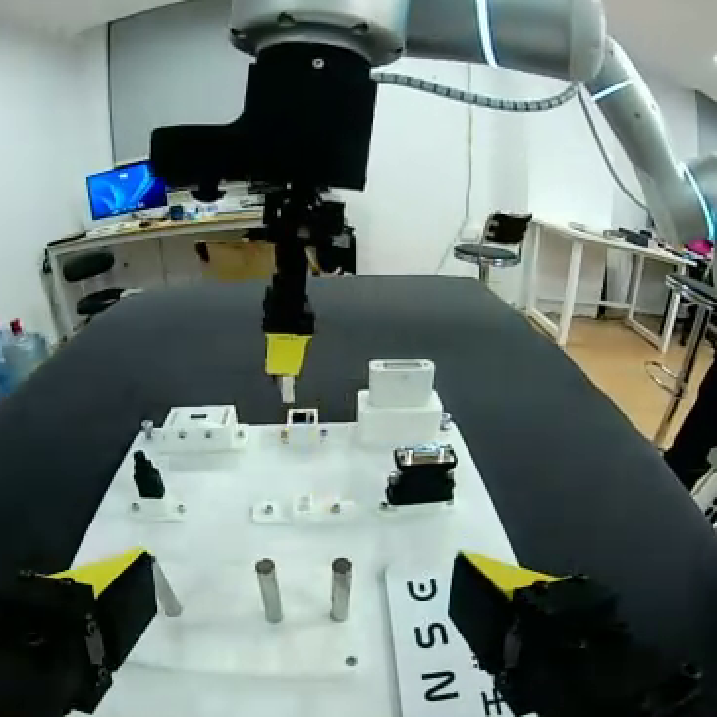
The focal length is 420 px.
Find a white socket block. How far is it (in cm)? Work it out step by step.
Pixel: (395, 382)
Endpoints: (370, 384), (433, 384)
Apparent span = 433 − 370 = 63 px
Physical span ≈ 4.3 cm
Distance from the camera = focal length × physical span / apparent span = 420 × 4.3 / 63 = 28.7 cm
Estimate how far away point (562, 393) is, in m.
0.35
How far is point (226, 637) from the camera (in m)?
0.17
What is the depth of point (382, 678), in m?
0.15
